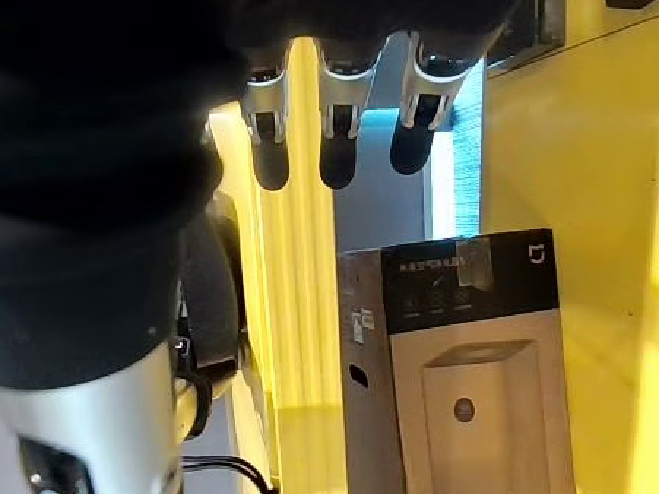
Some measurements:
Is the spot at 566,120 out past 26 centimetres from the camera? yes
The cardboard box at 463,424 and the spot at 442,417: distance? 3 centimetres
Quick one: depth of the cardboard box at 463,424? 56 centimetres
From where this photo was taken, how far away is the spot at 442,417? 56 centimetres
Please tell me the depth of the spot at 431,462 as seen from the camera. 55 centimetres
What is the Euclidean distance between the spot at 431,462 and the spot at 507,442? 11 centimetres
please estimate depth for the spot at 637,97 54 centimetres
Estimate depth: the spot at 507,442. 59 centimetres
